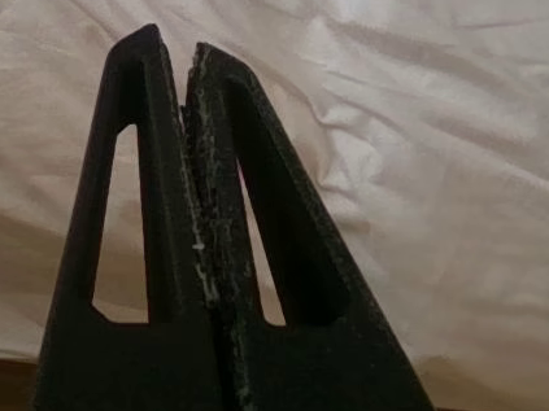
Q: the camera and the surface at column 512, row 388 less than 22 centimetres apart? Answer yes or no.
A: No
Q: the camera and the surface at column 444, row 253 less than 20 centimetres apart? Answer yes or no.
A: No
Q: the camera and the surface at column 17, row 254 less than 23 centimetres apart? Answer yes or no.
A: No
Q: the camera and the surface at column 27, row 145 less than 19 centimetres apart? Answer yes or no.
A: No
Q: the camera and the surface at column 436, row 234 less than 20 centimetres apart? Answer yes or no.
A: No
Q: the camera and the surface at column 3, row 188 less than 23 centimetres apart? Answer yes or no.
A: No
